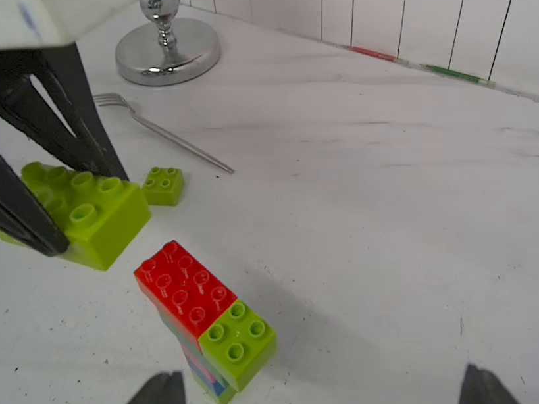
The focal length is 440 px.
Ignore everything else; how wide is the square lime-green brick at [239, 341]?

36 millimeters

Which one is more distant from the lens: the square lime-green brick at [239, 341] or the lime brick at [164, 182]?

The lime brick

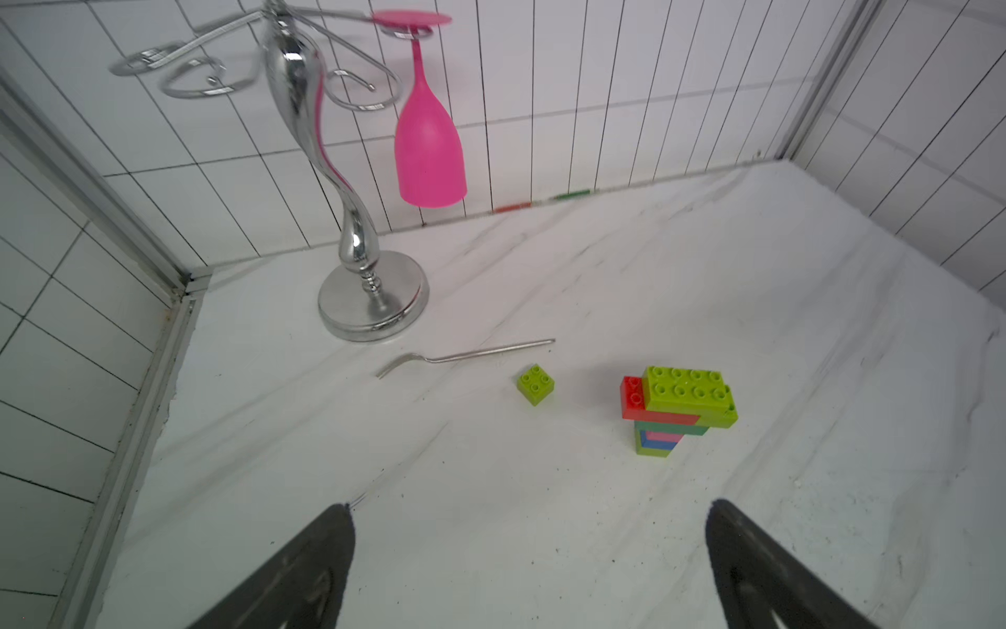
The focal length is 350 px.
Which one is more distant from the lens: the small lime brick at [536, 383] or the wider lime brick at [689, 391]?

The small lime brick

